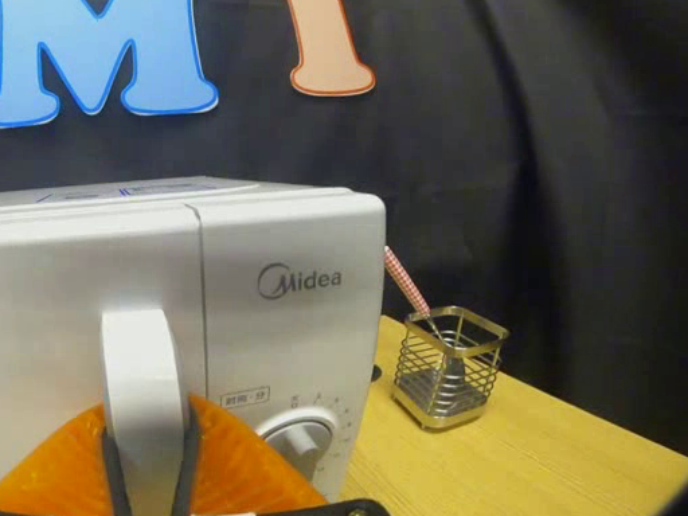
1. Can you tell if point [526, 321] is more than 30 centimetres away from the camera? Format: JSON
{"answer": true}
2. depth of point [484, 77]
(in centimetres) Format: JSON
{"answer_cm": 74.0}
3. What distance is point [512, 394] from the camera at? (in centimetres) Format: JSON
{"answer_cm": 44.5}
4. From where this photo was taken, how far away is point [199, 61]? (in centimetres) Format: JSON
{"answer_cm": 54.0}
